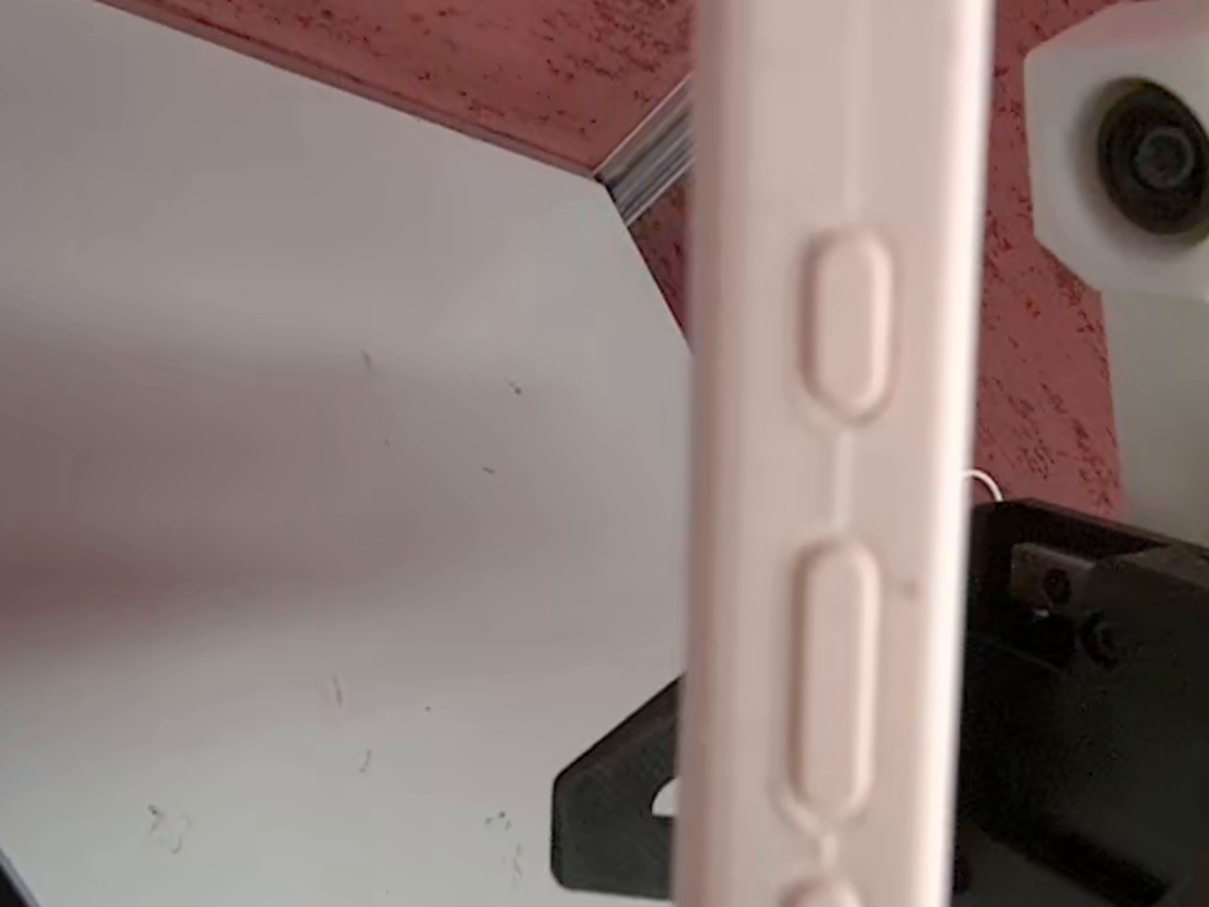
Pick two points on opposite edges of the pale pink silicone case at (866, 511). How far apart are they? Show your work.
Physical size ≈ 1.1 cm
Opposite edges: (695, 508), (964, 514)
Size in pixels = √((964 - 695)² + (514 - 508)²) = 269 px
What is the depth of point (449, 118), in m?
0.785
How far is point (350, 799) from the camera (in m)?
0.416
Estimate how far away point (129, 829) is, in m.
0.351
